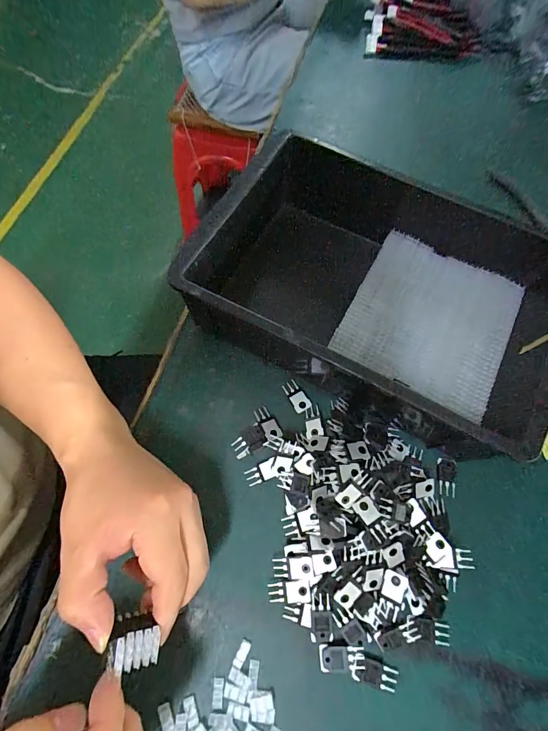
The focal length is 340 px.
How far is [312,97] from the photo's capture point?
0.573 m

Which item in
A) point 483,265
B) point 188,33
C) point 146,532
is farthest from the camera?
point 188,33

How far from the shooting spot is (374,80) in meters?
0.576

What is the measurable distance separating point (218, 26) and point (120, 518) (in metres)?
0.865

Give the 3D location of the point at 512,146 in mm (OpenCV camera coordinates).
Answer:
(428, -393, 610)

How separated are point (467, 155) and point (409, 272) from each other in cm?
51.5

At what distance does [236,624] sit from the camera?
0.821 feet

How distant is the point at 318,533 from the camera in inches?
10.27

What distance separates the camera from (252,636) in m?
0.248

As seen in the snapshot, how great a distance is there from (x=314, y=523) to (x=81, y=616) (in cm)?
15.8

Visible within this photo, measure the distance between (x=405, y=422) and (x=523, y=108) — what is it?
61.1cm

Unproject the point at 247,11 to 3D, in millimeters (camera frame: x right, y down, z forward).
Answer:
(-45, -611, 586)

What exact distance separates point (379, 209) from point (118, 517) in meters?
0.343

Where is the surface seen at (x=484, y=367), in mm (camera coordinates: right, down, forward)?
(185, 2, 299)

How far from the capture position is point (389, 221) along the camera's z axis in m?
0.343

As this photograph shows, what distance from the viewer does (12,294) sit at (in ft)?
0.907

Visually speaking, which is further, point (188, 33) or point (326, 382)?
point (188, 33)

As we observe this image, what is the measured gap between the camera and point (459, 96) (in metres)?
0.591

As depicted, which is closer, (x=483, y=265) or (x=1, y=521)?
(x=1, y=521)

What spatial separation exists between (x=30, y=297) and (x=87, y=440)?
13.9cm

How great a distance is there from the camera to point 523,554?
0.280 meters

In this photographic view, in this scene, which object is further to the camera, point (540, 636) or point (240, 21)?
point (240, 21)

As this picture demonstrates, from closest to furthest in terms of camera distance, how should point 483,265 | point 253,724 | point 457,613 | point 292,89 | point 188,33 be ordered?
1. point 253,724
2. point 457,613
3. point 483,265
4. point 292,89
5. point 188,33
